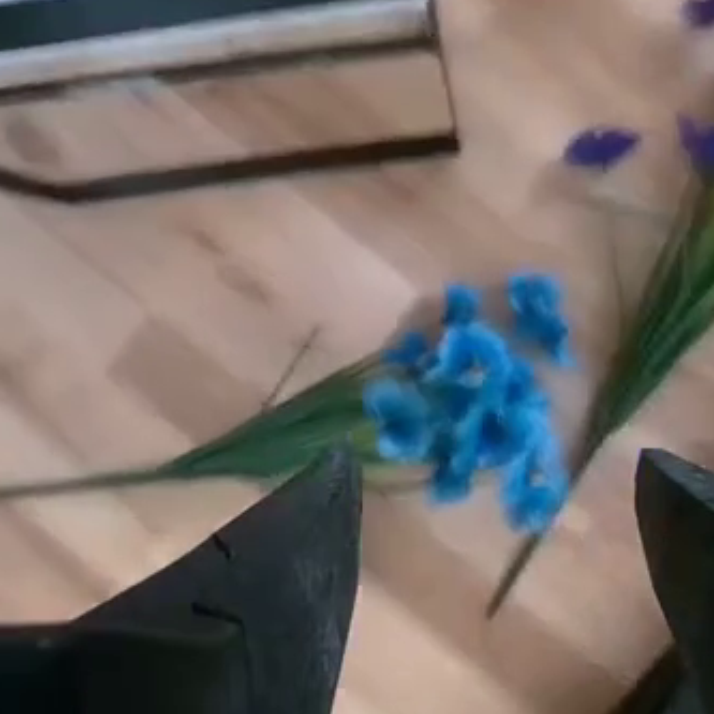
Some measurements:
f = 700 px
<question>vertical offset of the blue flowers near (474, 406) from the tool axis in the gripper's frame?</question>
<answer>Shift 53 mm down.</answer>
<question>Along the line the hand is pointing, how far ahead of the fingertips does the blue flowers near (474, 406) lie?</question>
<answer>141 mm ahead.</answer>
